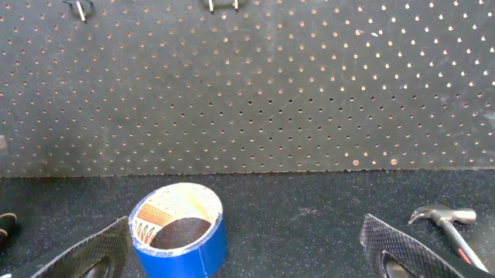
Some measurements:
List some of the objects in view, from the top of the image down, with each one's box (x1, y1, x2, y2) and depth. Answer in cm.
blue tape roll: [129, 183, 227, 278], 22.3 cm
claw hammer: [408, 205, 488, 273], 26.3 cm

